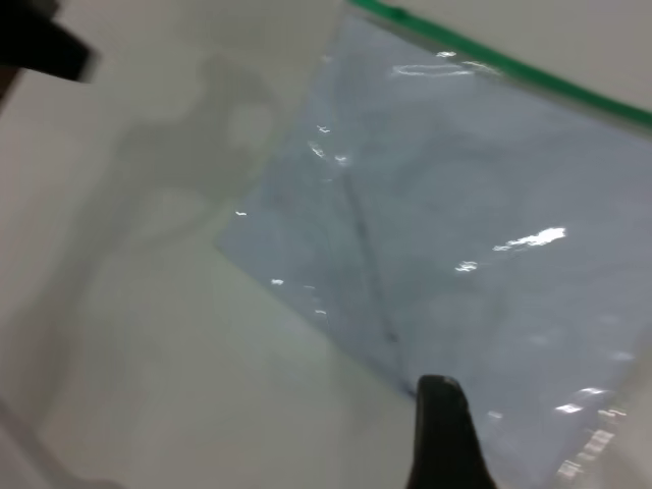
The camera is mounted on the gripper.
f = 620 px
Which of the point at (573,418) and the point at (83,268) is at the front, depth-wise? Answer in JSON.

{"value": "point at (573,418)"}

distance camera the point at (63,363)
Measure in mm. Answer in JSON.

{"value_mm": 504}

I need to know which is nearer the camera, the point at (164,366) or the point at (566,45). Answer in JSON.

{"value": "point at (566,45)"}

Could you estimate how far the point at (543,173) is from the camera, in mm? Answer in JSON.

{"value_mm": 356}

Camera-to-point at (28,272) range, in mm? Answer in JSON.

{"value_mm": 563}

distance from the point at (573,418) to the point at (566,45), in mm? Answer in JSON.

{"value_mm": 219}

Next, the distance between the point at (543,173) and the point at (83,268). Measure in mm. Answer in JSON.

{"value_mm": 375}

